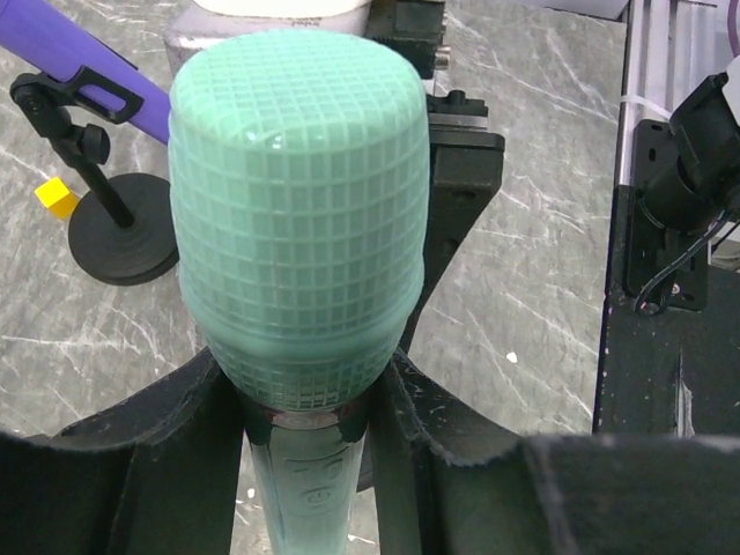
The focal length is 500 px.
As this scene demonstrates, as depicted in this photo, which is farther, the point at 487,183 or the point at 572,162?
the point at 572,162

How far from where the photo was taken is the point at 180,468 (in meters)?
0.072

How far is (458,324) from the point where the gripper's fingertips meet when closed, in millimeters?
315

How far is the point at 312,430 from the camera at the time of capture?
10.9cm

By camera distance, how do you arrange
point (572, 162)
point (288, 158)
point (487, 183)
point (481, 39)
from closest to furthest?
1. point (288, 158)
2. point (487, 183)
3. point (572, 162)
4. point (481, 39)

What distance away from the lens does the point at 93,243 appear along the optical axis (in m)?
0.440

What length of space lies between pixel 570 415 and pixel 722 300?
180 mm

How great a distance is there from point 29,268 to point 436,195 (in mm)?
441

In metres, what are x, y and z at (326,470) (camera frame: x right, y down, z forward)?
(-0.011, 0.050, 0.129)

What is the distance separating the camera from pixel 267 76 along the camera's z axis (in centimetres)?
6.8

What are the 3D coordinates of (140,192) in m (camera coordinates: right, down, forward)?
(-0.219, -0.081, 0.459)

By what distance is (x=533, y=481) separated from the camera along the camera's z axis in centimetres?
3.7

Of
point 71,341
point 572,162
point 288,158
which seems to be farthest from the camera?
point 572,162

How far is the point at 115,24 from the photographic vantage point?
56.0 centimetres

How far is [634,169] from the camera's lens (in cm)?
51.2

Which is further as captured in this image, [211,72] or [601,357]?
[601,357]

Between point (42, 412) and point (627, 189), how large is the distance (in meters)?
0.576

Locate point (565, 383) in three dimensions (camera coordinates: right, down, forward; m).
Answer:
(0.165, 0.090, 0.434)

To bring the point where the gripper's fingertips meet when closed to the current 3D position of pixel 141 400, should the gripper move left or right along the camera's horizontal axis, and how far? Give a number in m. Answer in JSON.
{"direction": "left", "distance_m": 0.024}

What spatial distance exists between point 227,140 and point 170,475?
0.046 metres

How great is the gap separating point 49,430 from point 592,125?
0.594 metres

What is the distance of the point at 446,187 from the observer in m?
0.156

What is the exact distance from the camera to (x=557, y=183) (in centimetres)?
51.0

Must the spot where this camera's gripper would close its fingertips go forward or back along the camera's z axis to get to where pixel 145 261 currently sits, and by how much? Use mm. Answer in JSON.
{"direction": "forward", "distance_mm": 289}

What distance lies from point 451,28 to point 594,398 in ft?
1.401

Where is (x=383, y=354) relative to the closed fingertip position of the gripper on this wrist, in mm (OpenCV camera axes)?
(20, -4, -55)

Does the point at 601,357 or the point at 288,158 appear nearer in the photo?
the point at 288,158
